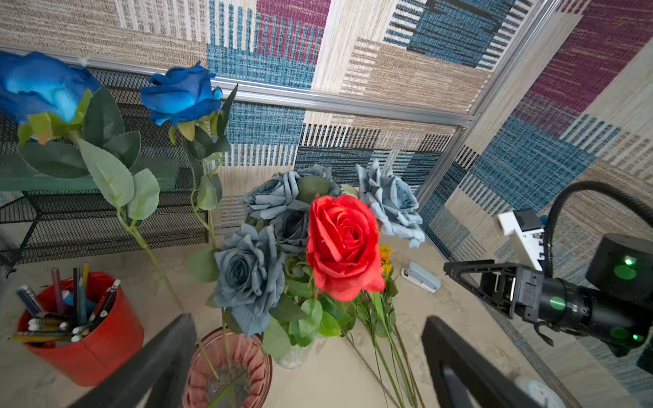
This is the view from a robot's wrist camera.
Suppose a leash fixed at the camera lets a toy go as far as the pink vase at most. Could the toy get to the red rose at pixel (343, 257)? -> Yes
Should the photographer's focus distance for the red rose at pixel (343, 257) be set nearer or farther compared with that for the pink vase? -> Nearer
